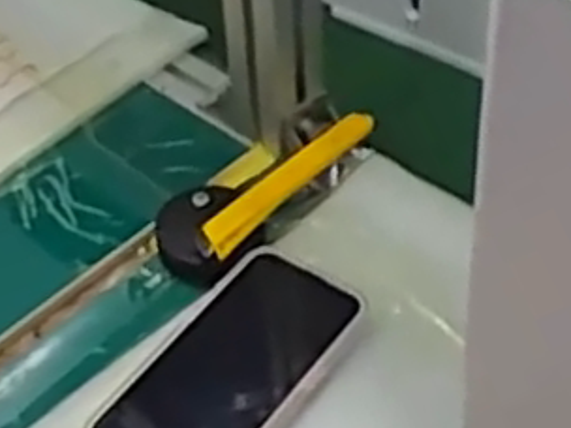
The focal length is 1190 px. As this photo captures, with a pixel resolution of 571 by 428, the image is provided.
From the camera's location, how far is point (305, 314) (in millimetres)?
617

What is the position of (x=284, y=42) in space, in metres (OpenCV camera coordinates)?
(-0.001, -0.100, 0.685)

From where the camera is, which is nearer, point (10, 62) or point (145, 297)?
point (145, 297)

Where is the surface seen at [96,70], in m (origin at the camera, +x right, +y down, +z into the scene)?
(-0.124, -0.094, 0.773)

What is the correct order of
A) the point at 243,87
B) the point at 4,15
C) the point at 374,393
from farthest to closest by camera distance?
1. the point at 4,15
2. the point at 243,87
3. the point at 374,393

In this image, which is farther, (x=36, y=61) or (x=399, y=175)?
(x=36, y=61)

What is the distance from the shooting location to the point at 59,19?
2.669ft

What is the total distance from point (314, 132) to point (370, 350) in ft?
0.53

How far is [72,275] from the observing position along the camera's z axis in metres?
0.66

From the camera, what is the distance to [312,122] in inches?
27.77

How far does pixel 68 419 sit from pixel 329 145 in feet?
0.73

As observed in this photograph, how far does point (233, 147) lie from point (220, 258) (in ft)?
0.34

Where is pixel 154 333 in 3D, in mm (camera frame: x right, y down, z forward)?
(-69, 62, 626)

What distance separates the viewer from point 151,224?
0.69m

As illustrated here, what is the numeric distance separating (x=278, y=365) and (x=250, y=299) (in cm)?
4.8

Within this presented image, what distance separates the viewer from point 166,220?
676 mm

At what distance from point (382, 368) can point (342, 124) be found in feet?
0.56

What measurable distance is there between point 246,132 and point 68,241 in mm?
130

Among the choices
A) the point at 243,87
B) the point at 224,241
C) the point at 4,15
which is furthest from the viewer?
the point at 4,15

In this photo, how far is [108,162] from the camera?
2.377 feet

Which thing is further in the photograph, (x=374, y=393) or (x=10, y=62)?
(x=10, y=62)

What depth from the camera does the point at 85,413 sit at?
0.59 meters

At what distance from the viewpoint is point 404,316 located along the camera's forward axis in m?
0.61
